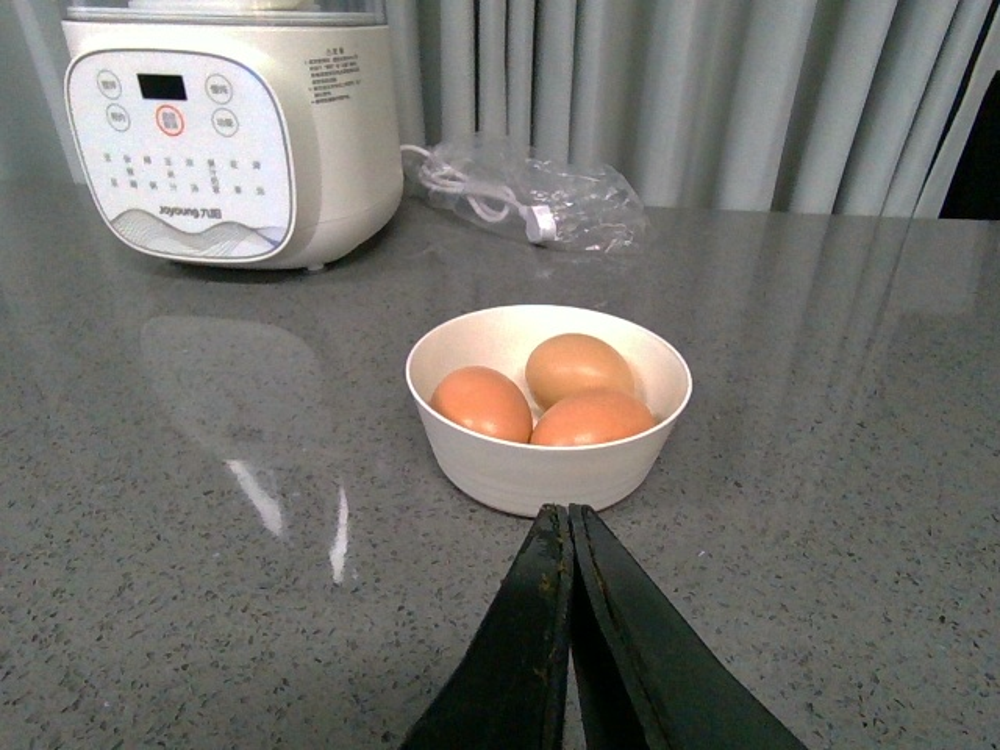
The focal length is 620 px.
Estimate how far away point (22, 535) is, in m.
0.24
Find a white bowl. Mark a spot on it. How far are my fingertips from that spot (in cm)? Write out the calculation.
Where the fingertips would meet: pixel (549, 522), depth ~ 10.0 cm
White bowl: pixel (511, 477), depth ~ 23.0 cm
Ahead = object depth - fingertip depth = 23.0 - 10.0 = 13.0 cm
Right of the fingertips ~ -0.4 cm
Down from the fingertips ~ 1.2 cm
Total distance = sqrt(ahead**2 + right**2 + down**2) = sqrt(13.0**2 + (-0.4)**2 + 1.2**2) = 13.1 cm
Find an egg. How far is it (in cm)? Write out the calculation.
Location: (480, 399)
Edge pixels: (441, 381), (531, 421)
Apparent span = sqrt((531 - 441)**2 + (421 - 381)**2) = 98 px
Physical span ~ 4.2 cm
Distance = focal length * physical span / apparent span = 620 * 4.2 / 98 = 26.6 cm
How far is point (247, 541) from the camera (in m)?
0.24
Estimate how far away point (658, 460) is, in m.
0.28
